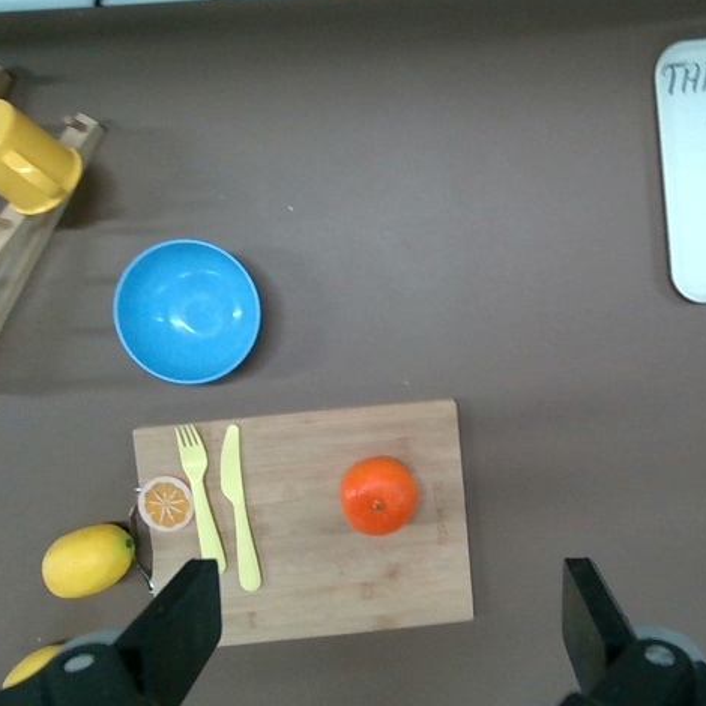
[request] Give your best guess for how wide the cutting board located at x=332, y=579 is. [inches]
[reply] 9.9 inches
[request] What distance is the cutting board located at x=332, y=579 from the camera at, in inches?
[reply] 23.9 inches
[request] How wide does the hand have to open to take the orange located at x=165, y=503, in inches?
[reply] 2.2 inches
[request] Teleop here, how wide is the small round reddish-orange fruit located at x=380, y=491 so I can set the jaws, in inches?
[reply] 2.9 inches
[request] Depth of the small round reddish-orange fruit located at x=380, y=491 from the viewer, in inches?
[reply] 21.4 inches
